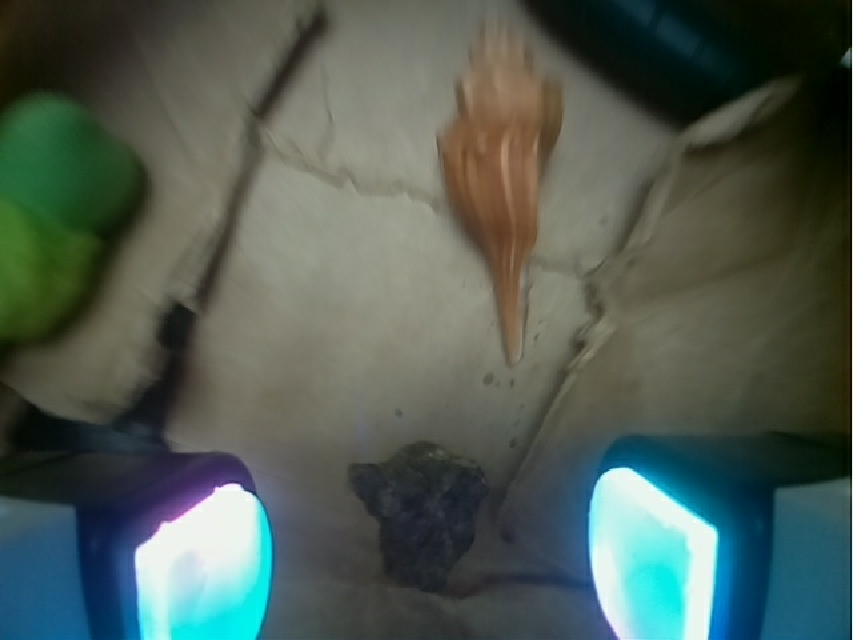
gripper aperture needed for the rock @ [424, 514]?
Probably around 2.8 cm.
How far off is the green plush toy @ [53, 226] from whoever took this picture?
I'd estimate 9.5 cm.
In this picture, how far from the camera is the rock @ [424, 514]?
Roughly 10.1 cm.
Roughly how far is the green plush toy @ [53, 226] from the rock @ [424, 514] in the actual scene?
Looks like 10.9 cm.
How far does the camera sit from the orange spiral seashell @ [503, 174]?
Looks like 9.1 cm.
